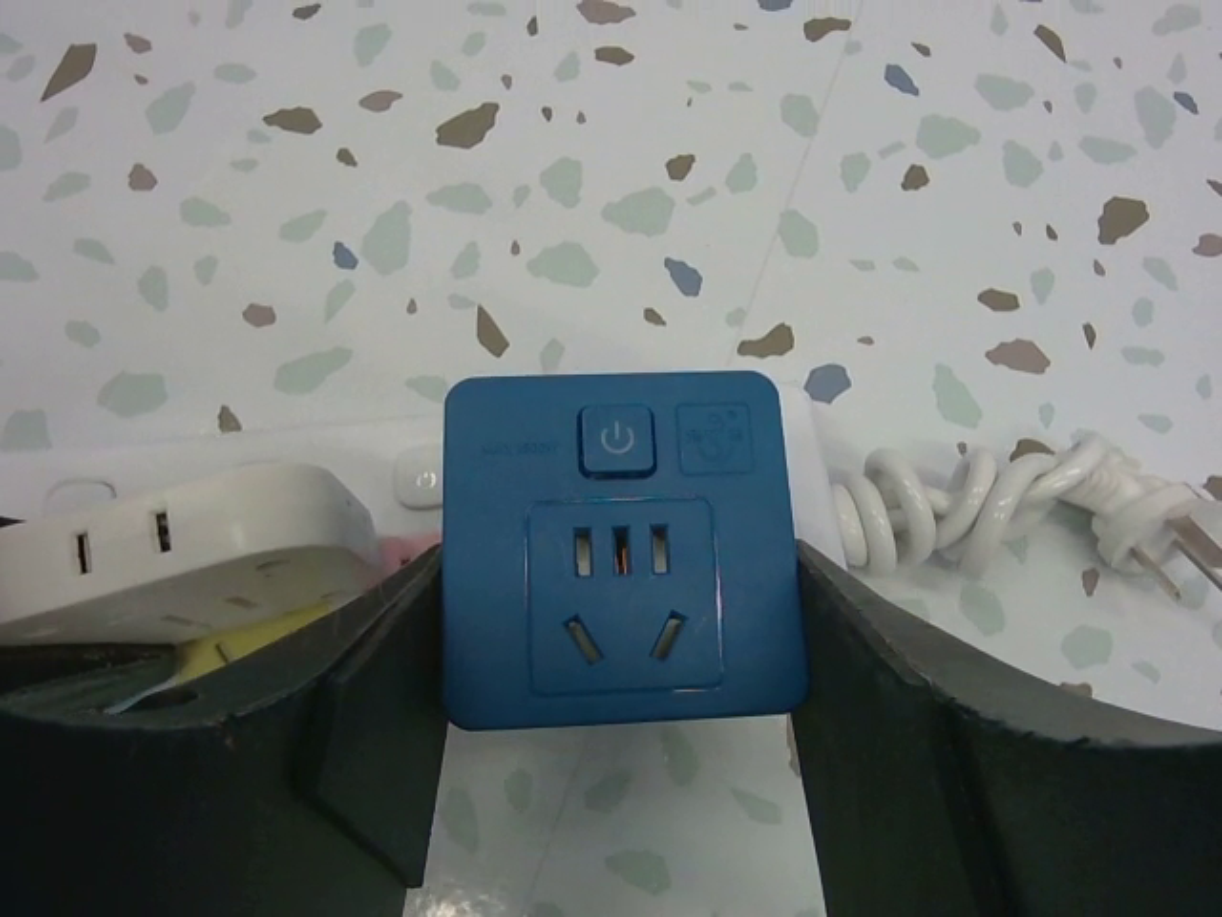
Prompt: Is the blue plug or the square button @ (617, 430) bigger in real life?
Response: the blue plug

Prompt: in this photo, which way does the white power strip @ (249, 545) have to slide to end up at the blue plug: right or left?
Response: right

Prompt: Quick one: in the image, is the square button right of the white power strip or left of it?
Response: right

